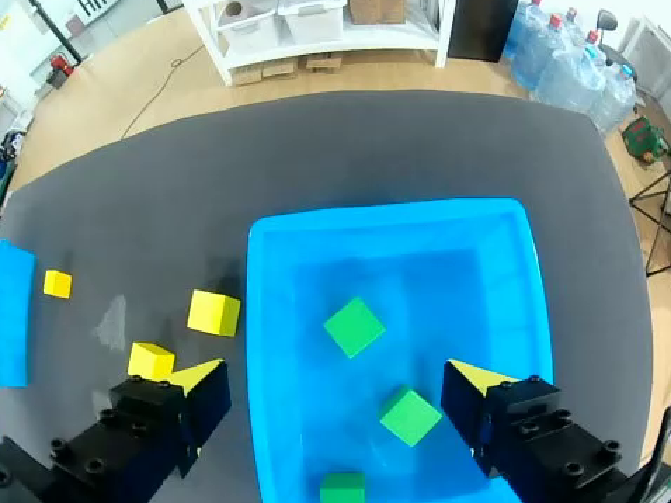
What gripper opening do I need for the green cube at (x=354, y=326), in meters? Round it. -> Just about 0.03 m.
